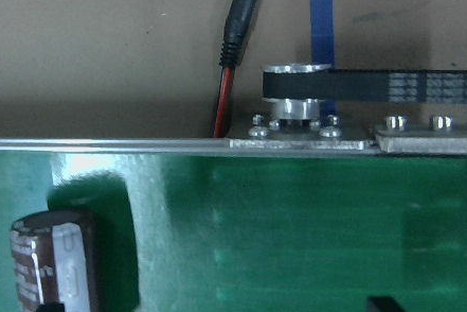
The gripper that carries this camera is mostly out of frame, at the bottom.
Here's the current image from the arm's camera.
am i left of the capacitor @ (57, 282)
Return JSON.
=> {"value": false}
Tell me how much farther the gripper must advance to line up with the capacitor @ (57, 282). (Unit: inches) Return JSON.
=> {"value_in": 0.9}
